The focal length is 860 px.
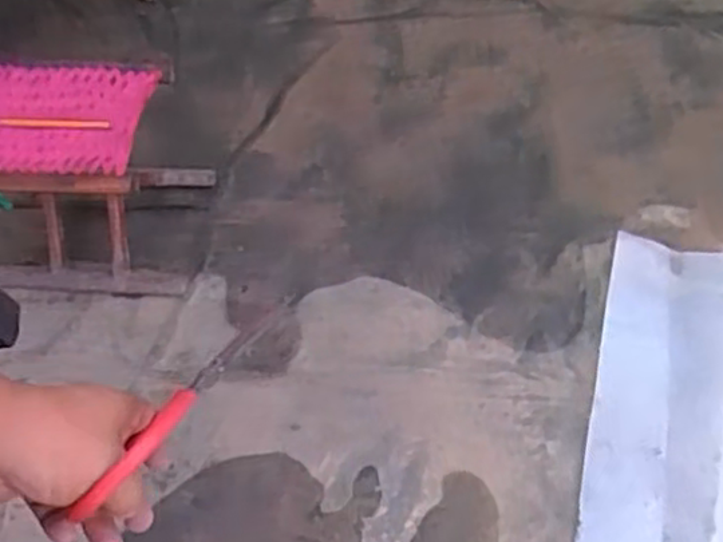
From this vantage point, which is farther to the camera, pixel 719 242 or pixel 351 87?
pixel 351 87

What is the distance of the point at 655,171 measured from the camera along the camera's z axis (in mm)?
1418

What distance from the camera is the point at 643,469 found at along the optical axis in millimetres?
1181

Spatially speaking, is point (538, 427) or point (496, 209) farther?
point (496, 209)

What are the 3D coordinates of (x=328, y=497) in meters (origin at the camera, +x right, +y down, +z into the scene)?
(-0.046, 0.323, 1.217)

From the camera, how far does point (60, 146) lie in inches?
49.41

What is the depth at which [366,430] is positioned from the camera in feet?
4.156

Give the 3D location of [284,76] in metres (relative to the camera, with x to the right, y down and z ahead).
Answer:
(-0.144, -0.367, 1.648)

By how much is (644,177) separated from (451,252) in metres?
0.345

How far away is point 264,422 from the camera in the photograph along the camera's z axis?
1.277 metres

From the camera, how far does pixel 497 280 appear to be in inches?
53.87

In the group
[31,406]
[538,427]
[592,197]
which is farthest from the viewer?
[592,197]

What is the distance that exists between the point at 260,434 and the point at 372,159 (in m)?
0.528

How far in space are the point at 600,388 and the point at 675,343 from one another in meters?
0.139

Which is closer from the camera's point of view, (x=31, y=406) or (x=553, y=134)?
(x=31, y=406)

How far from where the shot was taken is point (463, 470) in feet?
3.994

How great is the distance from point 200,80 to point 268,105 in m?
0.149

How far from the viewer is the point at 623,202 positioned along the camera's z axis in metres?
1.402

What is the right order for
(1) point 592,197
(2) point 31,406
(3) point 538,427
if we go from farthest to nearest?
1. (1) point 592,197
2. (3) point 538,427
3. (2) point 31,406

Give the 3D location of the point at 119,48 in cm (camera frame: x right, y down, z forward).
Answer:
(-48.9, -45.0, 178.5)

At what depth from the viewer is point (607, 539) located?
114.2 centimetres

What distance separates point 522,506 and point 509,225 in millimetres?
467

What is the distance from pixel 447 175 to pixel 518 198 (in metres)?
0.131
